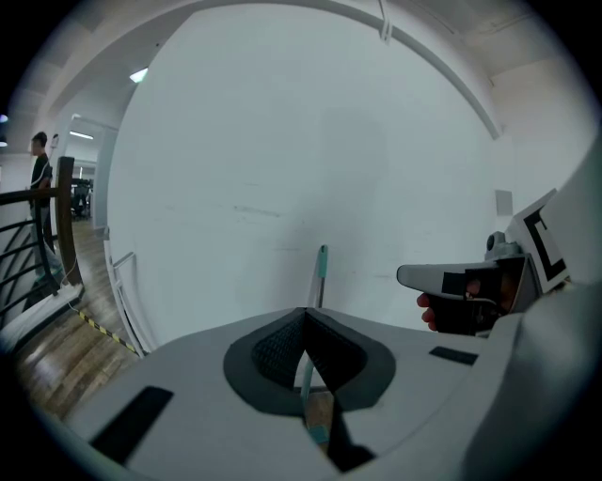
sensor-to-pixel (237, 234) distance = 15.6 inches
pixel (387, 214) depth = 17.1 inches
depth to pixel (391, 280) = 19.6 inches
